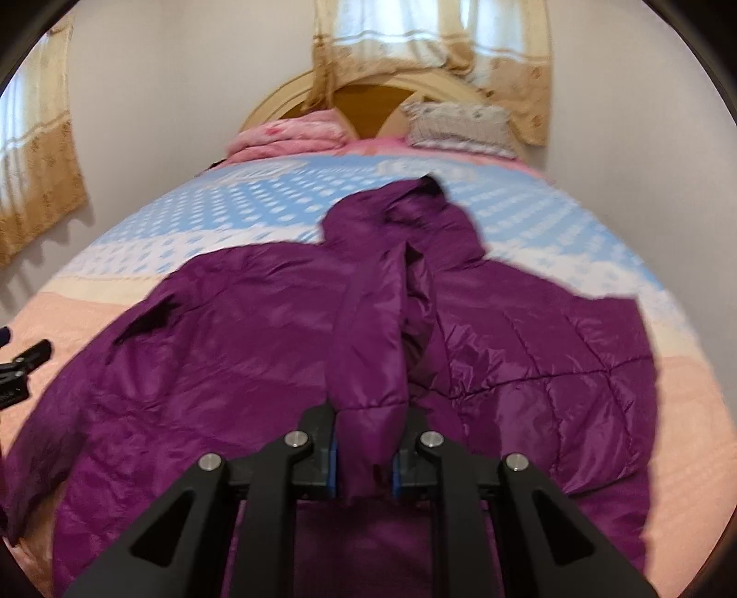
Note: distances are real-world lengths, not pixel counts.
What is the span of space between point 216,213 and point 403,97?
4.206 ft

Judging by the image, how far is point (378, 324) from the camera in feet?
0.32

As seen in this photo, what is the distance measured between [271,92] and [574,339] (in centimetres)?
186.0

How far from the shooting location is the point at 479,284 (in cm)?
26.8

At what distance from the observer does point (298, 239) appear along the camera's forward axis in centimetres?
39.2

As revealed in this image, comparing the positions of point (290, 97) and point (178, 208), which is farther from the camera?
point (290, 97)

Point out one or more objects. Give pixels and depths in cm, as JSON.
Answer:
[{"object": "hood", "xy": [414, 207], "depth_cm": 37.8}]

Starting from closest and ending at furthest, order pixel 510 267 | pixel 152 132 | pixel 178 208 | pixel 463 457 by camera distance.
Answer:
pixel 463 457
pixel 510 267
pixel 178 208
pixel 152 132

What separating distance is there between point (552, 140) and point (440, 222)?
158.5 centimetres

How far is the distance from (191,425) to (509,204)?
2.188ft

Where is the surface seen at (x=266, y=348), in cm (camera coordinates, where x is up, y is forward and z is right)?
(-2.5, 20.6, -7.0)

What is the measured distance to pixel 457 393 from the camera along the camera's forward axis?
0.17 meters

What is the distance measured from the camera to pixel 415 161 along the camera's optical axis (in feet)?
2.79

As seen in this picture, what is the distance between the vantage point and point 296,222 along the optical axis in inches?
17.59

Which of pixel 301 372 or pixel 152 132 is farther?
pixel 152 132

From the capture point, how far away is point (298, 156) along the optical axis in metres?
1.02

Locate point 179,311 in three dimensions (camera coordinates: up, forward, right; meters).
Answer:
(0.004, 0.227, -0.169)

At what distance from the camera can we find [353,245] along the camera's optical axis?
1.045 feet
